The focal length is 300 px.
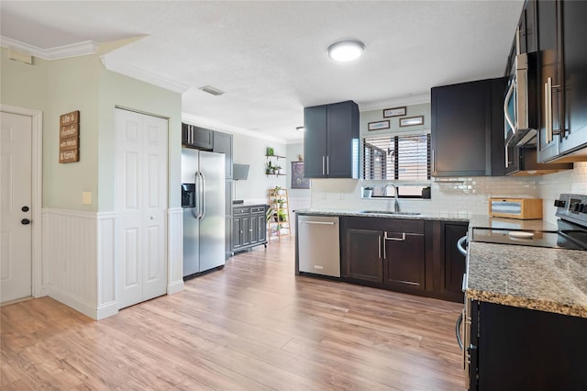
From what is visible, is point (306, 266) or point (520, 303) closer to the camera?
point (520, 303)

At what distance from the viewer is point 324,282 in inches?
153

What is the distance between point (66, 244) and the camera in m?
3.07

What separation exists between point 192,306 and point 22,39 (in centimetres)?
301

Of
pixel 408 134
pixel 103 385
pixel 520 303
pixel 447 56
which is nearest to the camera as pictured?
pixel 520 303

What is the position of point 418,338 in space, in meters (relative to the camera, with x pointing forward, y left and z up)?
(2.39, -1.01, -1.15)

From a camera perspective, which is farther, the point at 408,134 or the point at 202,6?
the point at 408,134

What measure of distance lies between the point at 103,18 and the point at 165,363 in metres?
2.57

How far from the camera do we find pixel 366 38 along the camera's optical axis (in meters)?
2.40

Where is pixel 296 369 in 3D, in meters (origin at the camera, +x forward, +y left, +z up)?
(1.98, -0.02, -1.16)

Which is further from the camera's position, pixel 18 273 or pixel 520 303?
pixel 18 273

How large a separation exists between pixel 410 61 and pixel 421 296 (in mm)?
2483

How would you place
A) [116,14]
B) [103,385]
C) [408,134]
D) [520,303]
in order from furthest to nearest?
[408,134], [116,14], [103,385], [520,303]

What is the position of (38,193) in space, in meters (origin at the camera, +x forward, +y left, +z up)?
(3.25, 2.80, 0.03)

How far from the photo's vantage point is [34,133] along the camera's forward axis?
10.5ft

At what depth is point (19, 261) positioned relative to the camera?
316cm

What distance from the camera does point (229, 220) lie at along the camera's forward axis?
506cm

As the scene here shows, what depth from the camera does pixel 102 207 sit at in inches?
110

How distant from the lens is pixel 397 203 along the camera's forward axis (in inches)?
156

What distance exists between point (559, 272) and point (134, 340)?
8.86 ft

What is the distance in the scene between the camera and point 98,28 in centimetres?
244

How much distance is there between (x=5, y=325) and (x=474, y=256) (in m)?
3.65

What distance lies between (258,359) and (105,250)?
1.82 meters
